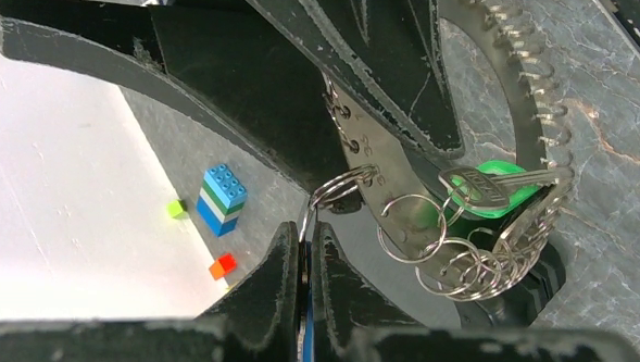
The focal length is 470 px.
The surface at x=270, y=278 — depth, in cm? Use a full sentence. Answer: The range from the camera to the surface at x=270, y=278 is 9.6cm.
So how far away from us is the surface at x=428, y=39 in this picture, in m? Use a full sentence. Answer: The z-distance from the camera to the surface at x=428, y=39 is 0.125m.
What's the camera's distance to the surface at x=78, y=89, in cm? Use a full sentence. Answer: Along the camera's viewing axis, the surface at x=78, y=89 is 87.4cm out.
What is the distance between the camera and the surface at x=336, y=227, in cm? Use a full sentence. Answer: The distance from the camera to the surface at x=336, y=227 is 42.0cm.
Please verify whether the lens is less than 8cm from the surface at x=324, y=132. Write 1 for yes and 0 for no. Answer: 0
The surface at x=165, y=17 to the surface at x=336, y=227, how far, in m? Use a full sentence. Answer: Going straight from the surface at x=165, y=17 to the surface at x=336, y=227 covers 0.298m.
